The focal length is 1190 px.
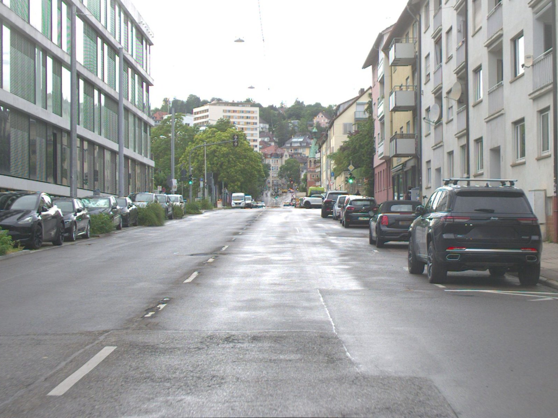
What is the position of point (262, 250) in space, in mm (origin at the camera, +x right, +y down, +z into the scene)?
(-474, 1173, 33749)

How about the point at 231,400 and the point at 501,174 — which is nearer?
the point at 231,400

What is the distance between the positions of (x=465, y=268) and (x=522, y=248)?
1026 millimetres

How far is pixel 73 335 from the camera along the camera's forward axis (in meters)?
14.1

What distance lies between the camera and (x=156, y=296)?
1935cm

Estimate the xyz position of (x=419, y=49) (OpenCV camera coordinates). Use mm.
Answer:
(7806, -8810, 66583)

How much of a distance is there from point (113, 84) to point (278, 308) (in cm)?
6092

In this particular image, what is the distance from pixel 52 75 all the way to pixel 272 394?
51232 mm

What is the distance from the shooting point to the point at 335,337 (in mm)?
13966

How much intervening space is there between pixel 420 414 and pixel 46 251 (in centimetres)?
2523

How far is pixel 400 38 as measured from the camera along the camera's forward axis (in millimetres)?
78042

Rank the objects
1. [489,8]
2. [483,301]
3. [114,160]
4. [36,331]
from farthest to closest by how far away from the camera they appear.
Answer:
1. [114,160]
2. [489,8]
3. [483,301]
4. [36,331]

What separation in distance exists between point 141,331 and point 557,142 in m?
23.4

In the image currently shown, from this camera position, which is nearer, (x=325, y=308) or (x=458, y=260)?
(x=325, y=308)

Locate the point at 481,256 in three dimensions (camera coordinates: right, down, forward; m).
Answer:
(3.49, 0.81, 20.59)

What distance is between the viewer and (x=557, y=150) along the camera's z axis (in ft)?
116

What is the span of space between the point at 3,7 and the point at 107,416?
41.7m

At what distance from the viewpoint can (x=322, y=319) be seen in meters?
15.6

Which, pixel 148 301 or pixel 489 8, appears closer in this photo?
pixel 148 301

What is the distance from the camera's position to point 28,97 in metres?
52.5

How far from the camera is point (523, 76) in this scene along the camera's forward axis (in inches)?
1552

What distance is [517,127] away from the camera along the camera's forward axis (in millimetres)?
40402

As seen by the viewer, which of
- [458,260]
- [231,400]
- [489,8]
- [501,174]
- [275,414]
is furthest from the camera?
[489,8]
